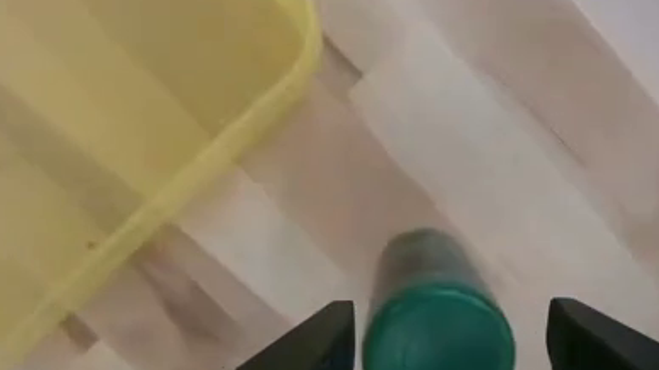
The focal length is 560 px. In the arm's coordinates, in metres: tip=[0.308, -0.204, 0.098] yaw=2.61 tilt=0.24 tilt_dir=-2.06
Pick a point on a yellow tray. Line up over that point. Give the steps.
Yellow tray: at (92, 58)
Where the gripper would land: (462, 317)
Offset right in the picture ~ -0.129 m
Offset up in the picture ~ 0.071 m
Picture right, in the arm's axes = (cos(yaw), sin(yaw)) = (cos(2.61), sin(2.61)) = (-0.862, 0.507)
Picture up, in the arm's axes = (-sin(yaw), cos(yaw)) = (-0.507, -0.862)
Move = offset right * picture right + offset up * picture up = -0.129 * (-0.862, 0.507) + 0.071 * (-0.507, -0.862) = (0.075, -0.127) m
Target = tip + move = (0.308, -0.204) + (0.075, -0.127) = (0.383, -0.331) m
Length of the move = sqrt(0.075**2 + (-0.127)**2) = 0.147 m
Lined up before the move (within 0.02 m)? 0.147 >= 0.02, so no
